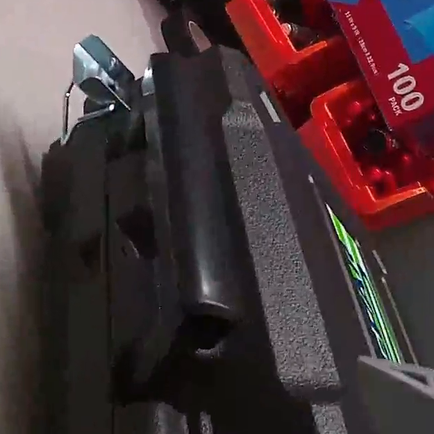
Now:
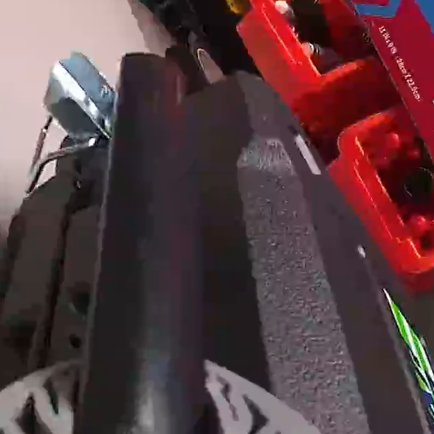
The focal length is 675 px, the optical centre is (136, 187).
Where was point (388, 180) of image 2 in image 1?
[350, 138]
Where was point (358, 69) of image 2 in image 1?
[327, 47]
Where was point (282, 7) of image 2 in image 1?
out of view
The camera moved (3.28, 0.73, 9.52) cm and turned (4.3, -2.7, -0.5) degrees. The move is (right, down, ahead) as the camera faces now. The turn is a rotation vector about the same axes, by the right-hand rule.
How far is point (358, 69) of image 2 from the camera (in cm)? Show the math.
Same point in image 1: (327, 47)
Lens distortion: small
Corrected for the turn = (327, 47) rotated by (-4.3, 2.7, 0.5) degrees = (360, 99)
Disparity in y = 99 - 69 = 30 px
Pixels from centre = 99 - 187 = -88 px
Depth = (focal length · move down - pixels from centre · move ahead) / disparity = (675 · 0.73 - (-88) · 9.52) / 30 = (492.75 - (-837.76)) / 30 = 1330.51 / 30 = 44.4 cm
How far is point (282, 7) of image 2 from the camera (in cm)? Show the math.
Same point in image 1: out of view, so can't triangulate
Depth ≈ 49.2 cm
